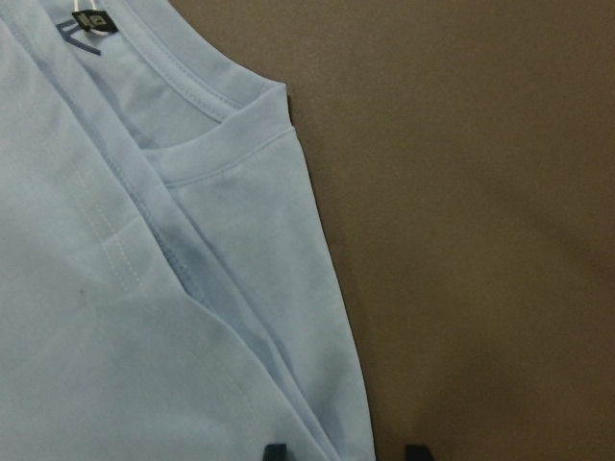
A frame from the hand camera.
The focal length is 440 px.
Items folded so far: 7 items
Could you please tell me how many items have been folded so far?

So far, 7 items have been folded.

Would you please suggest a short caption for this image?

Light blue garment on a brown surface

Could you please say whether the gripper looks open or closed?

It looks open.

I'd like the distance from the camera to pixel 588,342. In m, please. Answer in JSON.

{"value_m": 0.145}

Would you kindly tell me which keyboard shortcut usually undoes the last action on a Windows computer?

Ctrl+Z

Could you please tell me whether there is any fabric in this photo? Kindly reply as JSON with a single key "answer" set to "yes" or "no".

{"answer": "yes"}

